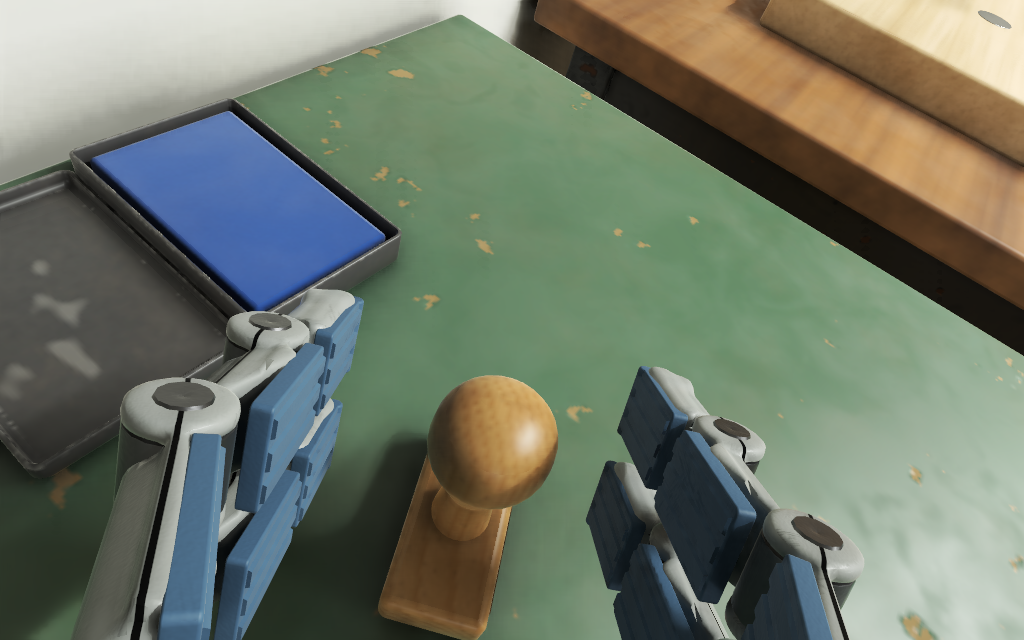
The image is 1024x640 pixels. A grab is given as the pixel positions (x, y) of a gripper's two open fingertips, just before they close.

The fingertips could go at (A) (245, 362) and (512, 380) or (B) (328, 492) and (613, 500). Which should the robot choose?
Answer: B

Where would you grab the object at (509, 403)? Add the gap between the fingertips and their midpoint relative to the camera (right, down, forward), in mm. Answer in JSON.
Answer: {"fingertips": [[385, 431], [570, 517]], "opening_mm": 53, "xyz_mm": [-9, 40, 163]}

